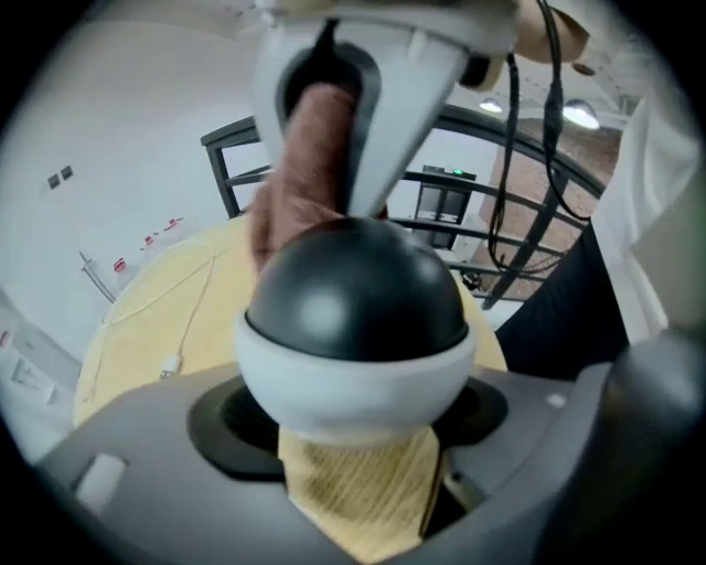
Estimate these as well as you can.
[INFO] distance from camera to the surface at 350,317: 6.0 centimeters
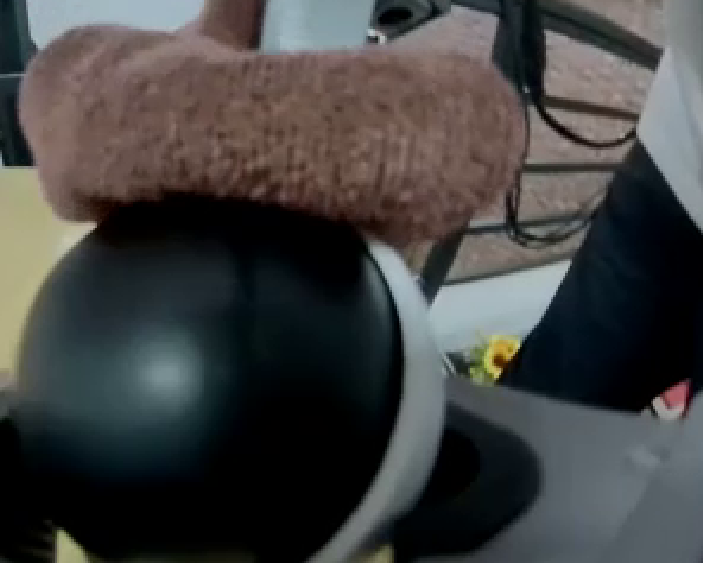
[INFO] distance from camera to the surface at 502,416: 9.4 centimeters
